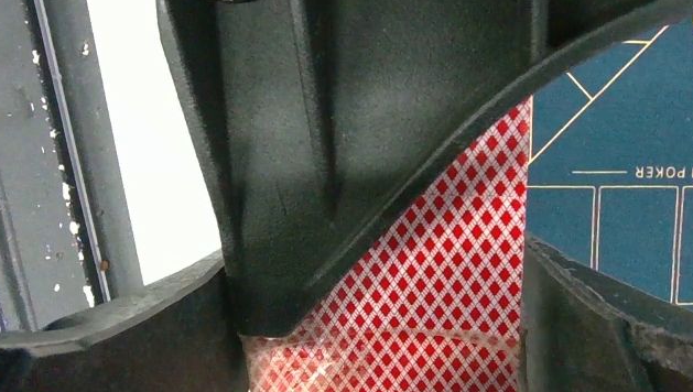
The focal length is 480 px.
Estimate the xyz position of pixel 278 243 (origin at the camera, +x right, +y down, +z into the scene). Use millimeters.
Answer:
(-14, 10, 100)

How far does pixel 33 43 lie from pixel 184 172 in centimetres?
12.7

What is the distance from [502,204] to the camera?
0.328 ft

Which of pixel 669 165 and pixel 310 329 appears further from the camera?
pixel 669 165

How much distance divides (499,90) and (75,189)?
333mm

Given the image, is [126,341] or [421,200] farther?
[421,200]

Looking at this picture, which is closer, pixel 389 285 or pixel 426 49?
pixel 426 49

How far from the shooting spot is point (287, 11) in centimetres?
8.7

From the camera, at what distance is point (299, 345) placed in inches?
4.41

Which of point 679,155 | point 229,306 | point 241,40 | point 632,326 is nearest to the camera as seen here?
point 632,326

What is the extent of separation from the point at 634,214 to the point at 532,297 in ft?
0.90

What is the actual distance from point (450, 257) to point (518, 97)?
4.1cm

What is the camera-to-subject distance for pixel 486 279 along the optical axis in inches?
4.14

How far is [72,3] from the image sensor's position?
0.32 meters

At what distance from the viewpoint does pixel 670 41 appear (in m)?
0.31

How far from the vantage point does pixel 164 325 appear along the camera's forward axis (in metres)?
0.08

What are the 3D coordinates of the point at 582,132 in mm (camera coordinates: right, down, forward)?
(166, -44, 320)

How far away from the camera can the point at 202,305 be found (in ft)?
0.32

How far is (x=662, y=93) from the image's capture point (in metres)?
0.32

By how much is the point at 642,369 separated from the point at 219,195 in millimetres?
77

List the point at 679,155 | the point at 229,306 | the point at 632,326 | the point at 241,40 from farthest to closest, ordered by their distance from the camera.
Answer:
the point at 679,155, the point at 229,306, the point at 241,40, the point at 632,326

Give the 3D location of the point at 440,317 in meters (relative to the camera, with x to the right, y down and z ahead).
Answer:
(0.021, 0.027, 0.107)

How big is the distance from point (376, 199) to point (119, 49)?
29.8cm
